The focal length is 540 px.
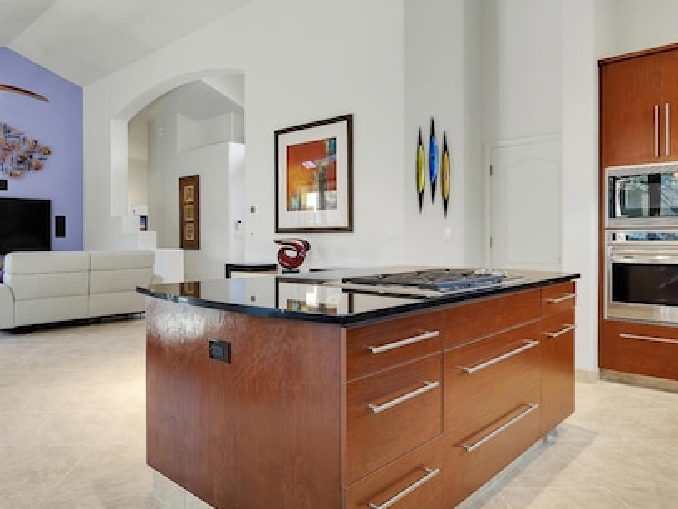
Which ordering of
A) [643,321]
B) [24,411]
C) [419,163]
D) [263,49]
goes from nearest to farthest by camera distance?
[24,411] < [643,321] < [419,163] < [263,49]

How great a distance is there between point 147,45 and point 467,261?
5.70 meters

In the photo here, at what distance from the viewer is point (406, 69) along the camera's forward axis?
477 centimetres

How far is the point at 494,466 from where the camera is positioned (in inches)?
86.5

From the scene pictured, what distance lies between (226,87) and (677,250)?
24.2 ft

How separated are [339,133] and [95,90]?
6.16 metres

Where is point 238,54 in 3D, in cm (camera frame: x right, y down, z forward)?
(-124, -246, 643)

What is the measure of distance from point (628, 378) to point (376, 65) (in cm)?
328

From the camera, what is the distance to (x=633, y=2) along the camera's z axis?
4.46 meters

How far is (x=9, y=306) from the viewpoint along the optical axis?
5.27 m

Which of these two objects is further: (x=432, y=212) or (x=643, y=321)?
(x=432, y=212)

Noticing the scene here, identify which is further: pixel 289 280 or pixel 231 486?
pixel 289 280

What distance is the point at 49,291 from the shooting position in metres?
5.52

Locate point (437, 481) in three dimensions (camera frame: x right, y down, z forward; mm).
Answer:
(326, 759, 1844)

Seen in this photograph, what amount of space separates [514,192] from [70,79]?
8.03 meters

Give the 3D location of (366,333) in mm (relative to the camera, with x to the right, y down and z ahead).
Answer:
(73, 219, 1510)

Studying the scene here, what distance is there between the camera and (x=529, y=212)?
17.5 ft

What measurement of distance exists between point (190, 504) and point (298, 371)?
89 centimetres

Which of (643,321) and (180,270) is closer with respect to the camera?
(643,321)

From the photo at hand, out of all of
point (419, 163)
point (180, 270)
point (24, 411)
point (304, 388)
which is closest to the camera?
point (304, 388)

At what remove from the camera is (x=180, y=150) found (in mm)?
10561

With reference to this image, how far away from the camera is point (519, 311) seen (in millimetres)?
2357

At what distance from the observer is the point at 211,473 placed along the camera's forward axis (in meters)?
1.85
